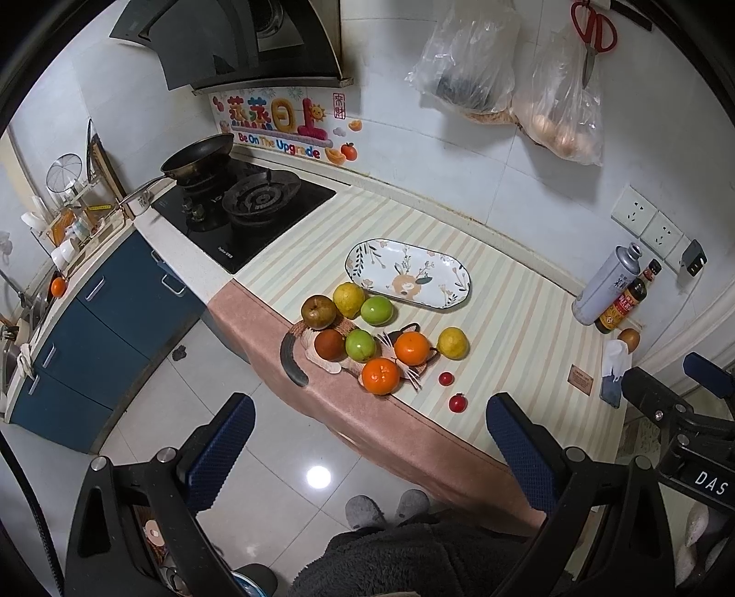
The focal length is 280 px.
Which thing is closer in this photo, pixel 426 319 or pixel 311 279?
pixel 426 319

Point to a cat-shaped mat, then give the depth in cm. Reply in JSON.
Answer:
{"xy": [331, 367], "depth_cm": 50.9}

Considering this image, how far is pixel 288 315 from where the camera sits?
569mm

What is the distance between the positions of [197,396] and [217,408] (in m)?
0.142

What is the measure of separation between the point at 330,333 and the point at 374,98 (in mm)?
580

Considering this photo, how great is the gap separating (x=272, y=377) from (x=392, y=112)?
0.695 meters

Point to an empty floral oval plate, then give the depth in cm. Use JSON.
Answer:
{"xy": [441, 267], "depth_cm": 62.8}

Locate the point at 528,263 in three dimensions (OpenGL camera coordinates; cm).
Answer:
(41.4, 12.6, -64.3)

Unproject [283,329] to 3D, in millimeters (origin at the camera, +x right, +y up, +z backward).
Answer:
(-174, -35, -551)

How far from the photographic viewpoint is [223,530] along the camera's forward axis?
860mm

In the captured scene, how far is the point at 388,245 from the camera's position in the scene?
0.650 m

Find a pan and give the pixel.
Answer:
(198, 159)

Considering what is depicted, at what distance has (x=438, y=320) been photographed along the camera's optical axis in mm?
564

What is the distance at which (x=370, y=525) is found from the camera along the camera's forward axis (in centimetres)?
87.0

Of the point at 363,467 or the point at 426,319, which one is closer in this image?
the point at 426,319

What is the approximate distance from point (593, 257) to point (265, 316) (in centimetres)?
77.0

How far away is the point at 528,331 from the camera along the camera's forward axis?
0.550 meters

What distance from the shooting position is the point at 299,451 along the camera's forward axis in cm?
110.4

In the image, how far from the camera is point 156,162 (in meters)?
0.845
